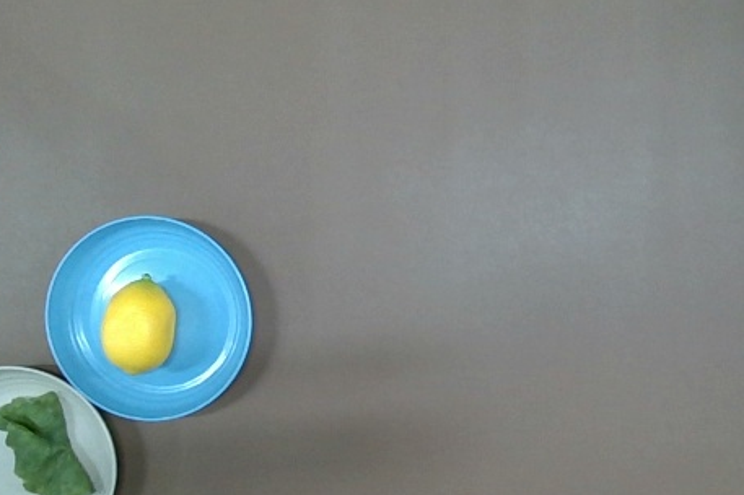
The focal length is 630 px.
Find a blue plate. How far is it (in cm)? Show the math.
Location: (201, 277)
Opposite edges: (46, 319), (251, 319)
Size in the image = 251 - 46 = 205 px
True size ≈ 19.8 cm
Distance from the camera = focal length · true size / size in the image = 630 · 19.8 / 205 = 60.8 cm
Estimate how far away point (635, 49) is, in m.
0.61
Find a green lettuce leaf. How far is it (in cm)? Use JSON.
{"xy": [48, 468], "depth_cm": 62.1}
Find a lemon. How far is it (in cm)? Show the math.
Location: (139, 326)
Opposite edges: (117, 292), (160, 365)
Size in the image = √((160 - 117)² + (365 - 292)²) = 85 px
True size ≈ 7.7 cm
Distance from the camera = focal length · true size / size in the image = 630 · 7.7 / 85 = 57.1 cm
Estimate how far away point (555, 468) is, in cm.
64.3
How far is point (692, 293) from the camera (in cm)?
63.2
